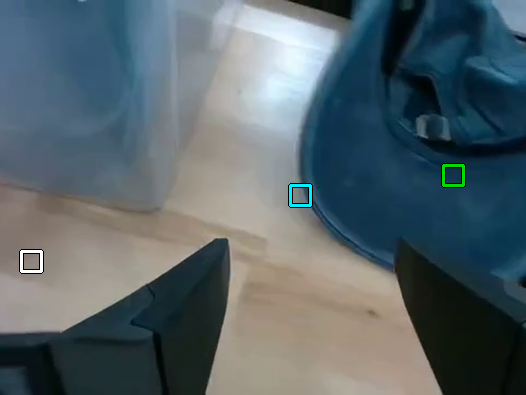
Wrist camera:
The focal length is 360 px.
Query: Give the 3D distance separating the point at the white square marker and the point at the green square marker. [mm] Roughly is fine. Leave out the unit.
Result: 241
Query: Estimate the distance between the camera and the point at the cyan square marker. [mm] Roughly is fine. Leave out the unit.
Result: 215
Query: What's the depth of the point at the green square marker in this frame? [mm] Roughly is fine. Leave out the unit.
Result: 213
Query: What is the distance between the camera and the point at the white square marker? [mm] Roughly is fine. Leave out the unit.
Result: 186
